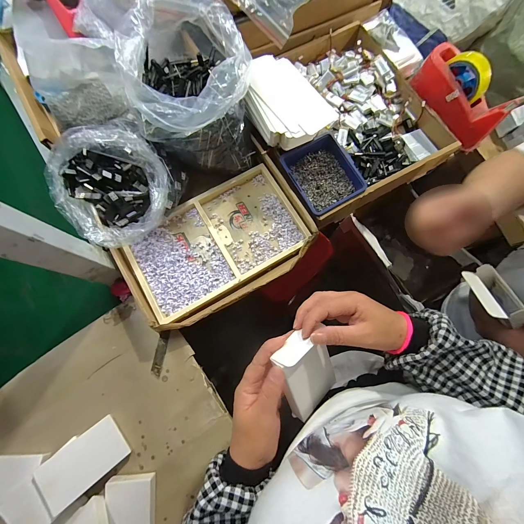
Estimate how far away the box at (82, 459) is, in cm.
40.4
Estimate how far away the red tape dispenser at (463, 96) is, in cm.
52.0
